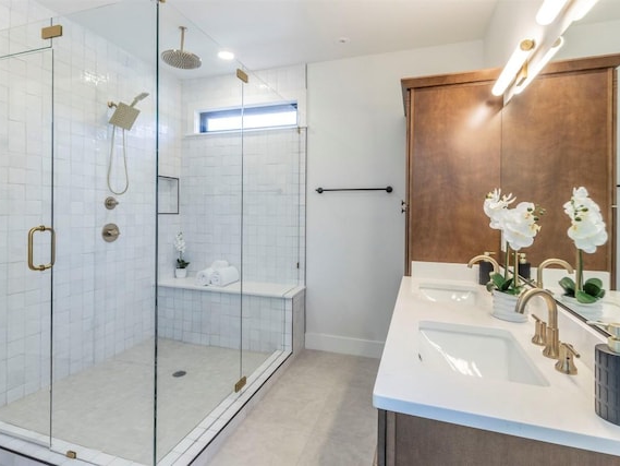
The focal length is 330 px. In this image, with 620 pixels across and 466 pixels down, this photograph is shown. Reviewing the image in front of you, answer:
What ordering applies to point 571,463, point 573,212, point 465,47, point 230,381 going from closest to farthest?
point 571,463 → point 573,212 → point 230,381 → point 465,47

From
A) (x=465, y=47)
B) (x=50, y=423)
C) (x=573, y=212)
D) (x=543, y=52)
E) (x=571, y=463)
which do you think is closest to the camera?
(x=571, y=463)

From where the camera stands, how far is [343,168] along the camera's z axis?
3038mm

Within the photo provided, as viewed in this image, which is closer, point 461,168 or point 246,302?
point 461,168

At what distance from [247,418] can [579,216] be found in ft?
6.42

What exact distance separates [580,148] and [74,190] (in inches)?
111

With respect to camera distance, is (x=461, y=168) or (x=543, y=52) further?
(x=461, y=168)

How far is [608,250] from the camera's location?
1.00 metres

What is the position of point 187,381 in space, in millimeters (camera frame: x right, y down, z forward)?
(-828, 1003, 2214)

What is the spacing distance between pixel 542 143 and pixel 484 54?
1471mm

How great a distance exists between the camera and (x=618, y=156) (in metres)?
1.02

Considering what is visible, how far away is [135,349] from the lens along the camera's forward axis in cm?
248

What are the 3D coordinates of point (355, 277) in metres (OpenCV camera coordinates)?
(0.41, 0.41, 3.03)

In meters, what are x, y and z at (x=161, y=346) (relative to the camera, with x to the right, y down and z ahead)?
(-0.96, 0.73, 2.11)

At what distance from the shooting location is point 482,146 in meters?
2.05

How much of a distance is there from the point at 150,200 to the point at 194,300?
88cm

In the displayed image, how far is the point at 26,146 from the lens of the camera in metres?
2.00

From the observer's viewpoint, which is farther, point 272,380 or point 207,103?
point 207,103

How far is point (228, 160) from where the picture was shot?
2.99 metres

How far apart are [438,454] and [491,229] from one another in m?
1.59

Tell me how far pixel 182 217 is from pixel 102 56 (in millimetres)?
1318

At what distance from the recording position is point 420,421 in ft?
2.57

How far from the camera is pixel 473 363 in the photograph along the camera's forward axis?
1197mm
